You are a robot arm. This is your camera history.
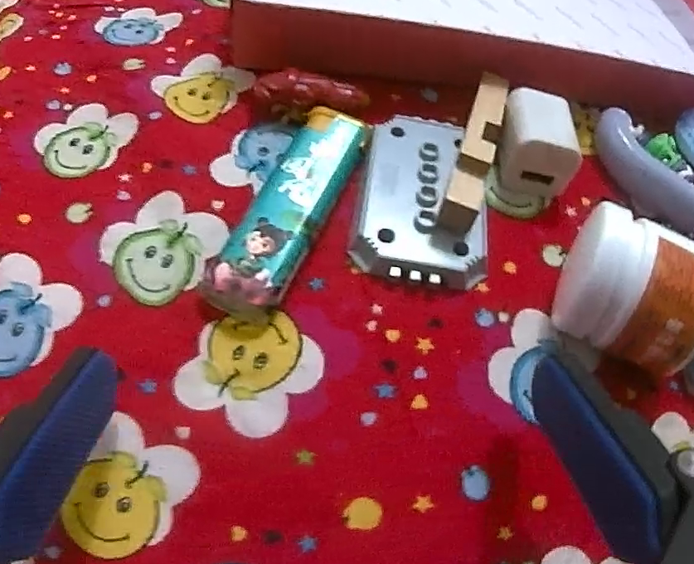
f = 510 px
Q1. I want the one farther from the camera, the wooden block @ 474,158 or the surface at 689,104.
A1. the surface at 689,104

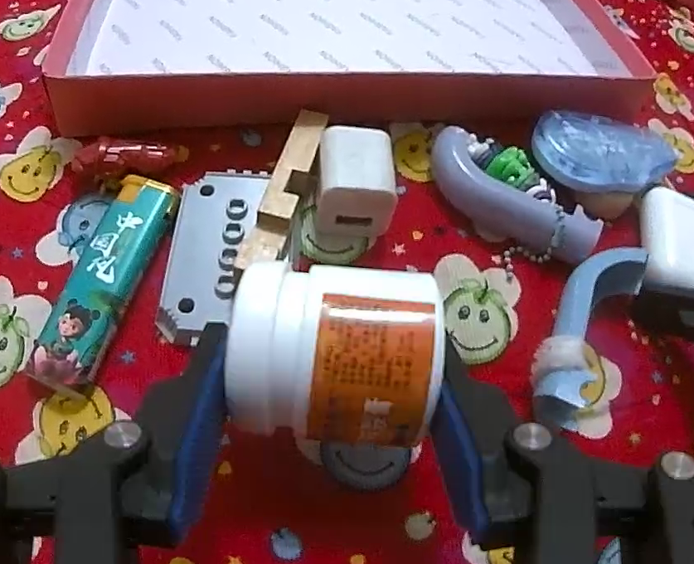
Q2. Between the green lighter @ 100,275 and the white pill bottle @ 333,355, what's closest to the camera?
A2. the white pill bottle

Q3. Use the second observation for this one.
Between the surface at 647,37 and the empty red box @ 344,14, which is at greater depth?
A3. the surface at 647,37

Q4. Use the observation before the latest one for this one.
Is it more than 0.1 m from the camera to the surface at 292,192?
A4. yes

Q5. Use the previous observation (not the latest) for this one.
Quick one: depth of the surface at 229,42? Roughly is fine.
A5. 0.20 m

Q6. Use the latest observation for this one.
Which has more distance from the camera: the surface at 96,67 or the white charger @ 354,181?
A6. the surface at 96,67

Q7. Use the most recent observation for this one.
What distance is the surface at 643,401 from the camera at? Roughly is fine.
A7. 0.16 m

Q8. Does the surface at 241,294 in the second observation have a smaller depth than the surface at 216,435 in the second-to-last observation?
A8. yes

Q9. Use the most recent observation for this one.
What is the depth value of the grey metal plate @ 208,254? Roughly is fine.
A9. 0.16 m

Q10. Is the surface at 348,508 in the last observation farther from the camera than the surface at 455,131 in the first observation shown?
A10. no

